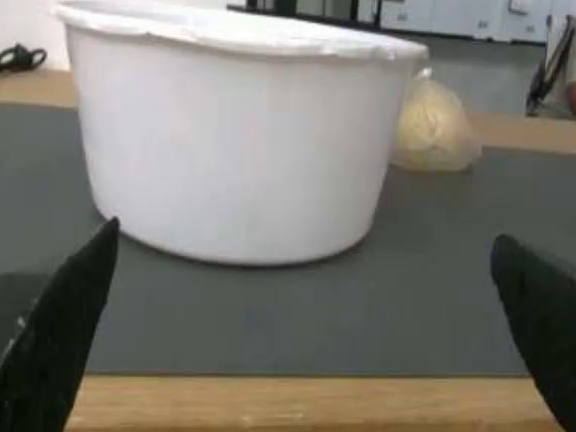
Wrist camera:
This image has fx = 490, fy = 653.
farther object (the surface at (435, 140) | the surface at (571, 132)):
The surface at (571, 132).
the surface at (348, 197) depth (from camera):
0.294 meters.
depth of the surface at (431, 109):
0.489 meters.
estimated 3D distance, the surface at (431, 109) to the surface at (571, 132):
0.461 meters.
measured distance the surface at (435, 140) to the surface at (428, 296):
0.226 meters.
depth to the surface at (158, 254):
0.283 meters.
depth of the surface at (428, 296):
0.286 meters.
